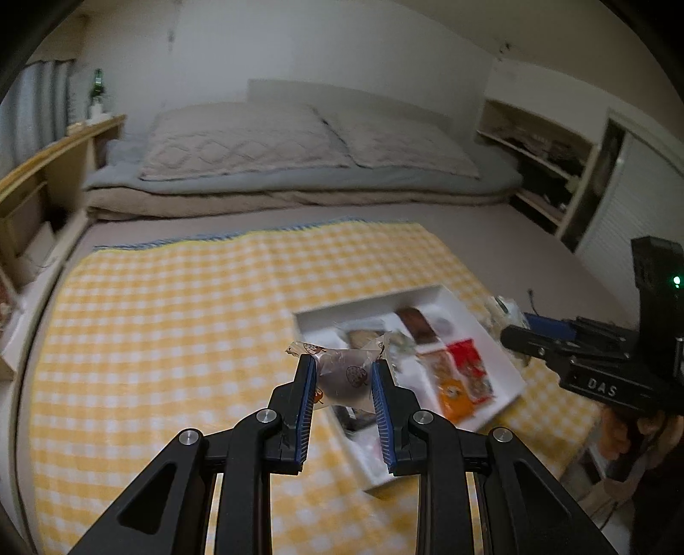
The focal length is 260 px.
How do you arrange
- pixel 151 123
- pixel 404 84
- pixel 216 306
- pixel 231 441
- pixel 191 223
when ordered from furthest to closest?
1. pixel 404 84
2. pixel 151 123
3. pixel 191 223
4. pixel 216 306
5. pixel 231 441

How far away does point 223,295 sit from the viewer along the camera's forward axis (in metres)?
0.53

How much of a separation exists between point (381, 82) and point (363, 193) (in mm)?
753

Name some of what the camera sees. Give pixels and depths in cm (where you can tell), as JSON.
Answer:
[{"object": "yellow checked cloth", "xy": [171, 320], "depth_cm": 44.9}, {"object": "orange packet", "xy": [455, 399], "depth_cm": 39.9}, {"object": "white divided tray", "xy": [372, 305], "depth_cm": 51.3}, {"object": "clear-wrapped round snack", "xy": [342, 372]}]

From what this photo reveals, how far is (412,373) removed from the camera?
456mm

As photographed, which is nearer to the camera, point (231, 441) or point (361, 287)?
point (231, 441)

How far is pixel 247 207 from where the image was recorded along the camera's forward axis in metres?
0.83

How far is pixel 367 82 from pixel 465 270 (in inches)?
43.24

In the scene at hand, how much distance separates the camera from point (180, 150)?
725 millimetres

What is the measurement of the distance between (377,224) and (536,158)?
1.30m

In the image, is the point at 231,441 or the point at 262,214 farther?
the point at 262,214

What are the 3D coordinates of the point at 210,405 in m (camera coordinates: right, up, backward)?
(-0.198, -0.170, -0.357)

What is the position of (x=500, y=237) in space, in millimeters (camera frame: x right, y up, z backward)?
(655, 233, -964)

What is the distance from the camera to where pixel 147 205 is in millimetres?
680

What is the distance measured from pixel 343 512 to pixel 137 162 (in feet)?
3.67

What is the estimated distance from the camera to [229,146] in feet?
2.59

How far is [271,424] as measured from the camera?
74 millimetres

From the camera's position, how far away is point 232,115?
0.84m
